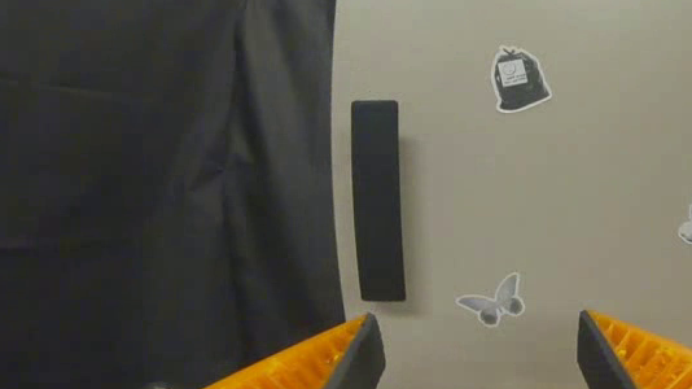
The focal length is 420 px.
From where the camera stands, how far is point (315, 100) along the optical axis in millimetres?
997

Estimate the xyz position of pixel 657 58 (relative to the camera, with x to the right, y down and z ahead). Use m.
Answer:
(0.224, -0.111, 0.227)

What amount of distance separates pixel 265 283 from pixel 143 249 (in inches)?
13.11

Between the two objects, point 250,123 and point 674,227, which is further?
point 250,123

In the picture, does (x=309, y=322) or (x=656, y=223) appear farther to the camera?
(x=309, y=322)

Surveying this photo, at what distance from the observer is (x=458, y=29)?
0.25m

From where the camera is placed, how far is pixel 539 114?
0.25 metres

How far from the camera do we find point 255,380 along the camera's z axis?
0.351 feet

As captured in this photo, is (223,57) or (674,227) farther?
(223,57)

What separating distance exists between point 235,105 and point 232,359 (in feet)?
2.53

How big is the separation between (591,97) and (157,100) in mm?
905

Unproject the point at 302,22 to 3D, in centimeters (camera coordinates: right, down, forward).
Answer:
(-13.7, -48.9, 99.3)

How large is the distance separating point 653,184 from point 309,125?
849 mm

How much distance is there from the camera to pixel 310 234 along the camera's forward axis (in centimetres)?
101.7

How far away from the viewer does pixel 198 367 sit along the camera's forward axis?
0.94 metres

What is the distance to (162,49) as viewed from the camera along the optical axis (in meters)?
0.86

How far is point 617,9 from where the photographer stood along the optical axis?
0.748 ft
